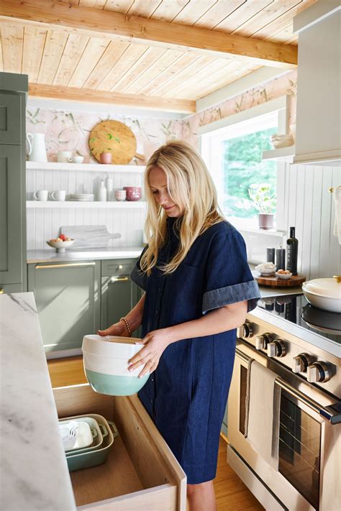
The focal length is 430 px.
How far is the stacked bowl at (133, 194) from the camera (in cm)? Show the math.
Edge pixels: (123, 188), (141, 188)
Actual size ~ 18.3 cm
Size in the image = 141 - 123 = 18 px
Distance from the camera = focal length * actual size / size in the image = 430 * 18.3 / 18 = 437.2 cm
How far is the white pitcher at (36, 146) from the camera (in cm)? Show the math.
Edge pixels: (36, 133), (39, 162)
Actual size ~ 27.0 cm
Size in the image = sqrt((39 - 36)**2 + (162 - 133)**2) = 29 px
Distance from the camera = focal length * actual size / size in the image = 430 * 27.0 / 29 = 400.3 cm
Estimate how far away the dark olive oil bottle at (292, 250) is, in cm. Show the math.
Edge pixels: (294, 226), (292, 274)
Actual size ~ 29.6 cm
Size in the image = sqrt((294 - 292)**2 + (274 - 226)**2) = 48 px
Distance from the camera = focal length * actual size / size in the image = 430 * 29.6 / 48 = 265.2 cm
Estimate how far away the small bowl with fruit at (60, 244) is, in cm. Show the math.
Edge pixels: (46, 242), (74, 240)
Actual size ~ 25.8 cm
Size in the image = sqrt((74 - 46)**2 + (242 - 240)**2) = 28 px
Distance from the camera = focal length * actual size / size in the image = 430 * 25.8 / 28 = 396.2 cm
